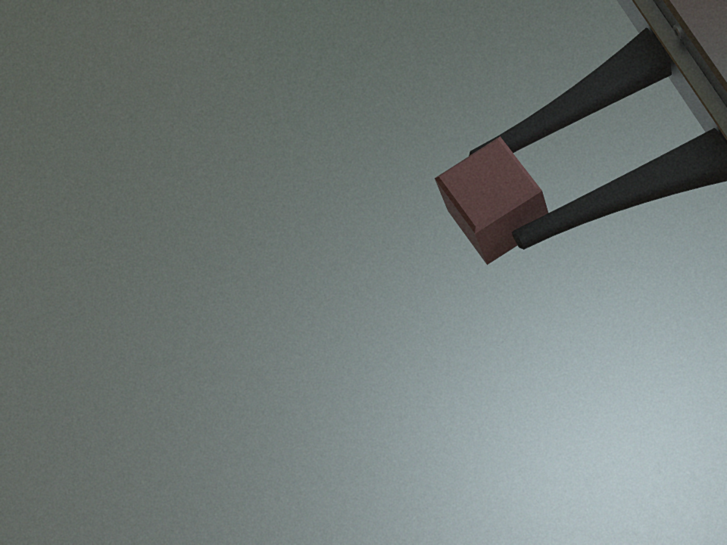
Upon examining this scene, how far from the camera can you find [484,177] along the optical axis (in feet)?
1.552

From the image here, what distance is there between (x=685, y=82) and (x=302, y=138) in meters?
1.148

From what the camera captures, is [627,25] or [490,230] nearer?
[490,230]

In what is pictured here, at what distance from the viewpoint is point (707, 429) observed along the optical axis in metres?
1.519

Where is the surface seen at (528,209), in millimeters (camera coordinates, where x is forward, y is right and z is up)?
(472, 51, 20)

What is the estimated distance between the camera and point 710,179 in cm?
46.7

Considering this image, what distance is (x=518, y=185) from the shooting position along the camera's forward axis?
0.469 m

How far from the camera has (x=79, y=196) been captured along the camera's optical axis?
158.5 centimetres

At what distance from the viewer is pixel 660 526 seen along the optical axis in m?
1.487

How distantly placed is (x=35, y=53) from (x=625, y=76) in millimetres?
1243

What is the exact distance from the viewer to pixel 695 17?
474 mm

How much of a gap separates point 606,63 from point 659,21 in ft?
0.069

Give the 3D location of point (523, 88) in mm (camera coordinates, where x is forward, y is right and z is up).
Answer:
(1636, 172, 198)

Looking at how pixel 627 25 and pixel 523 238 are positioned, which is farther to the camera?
pixel 627 25

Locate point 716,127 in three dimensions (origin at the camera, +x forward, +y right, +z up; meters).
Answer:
(0.468, 0.108, 0.045)

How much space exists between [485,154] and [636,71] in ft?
0.186

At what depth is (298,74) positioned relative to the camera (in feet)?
5.366

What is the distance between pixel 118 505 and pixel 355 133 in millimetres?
459

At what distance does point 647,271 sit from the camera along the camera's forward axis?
61.88 inches

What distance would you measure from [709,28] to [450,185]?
0.094 meters
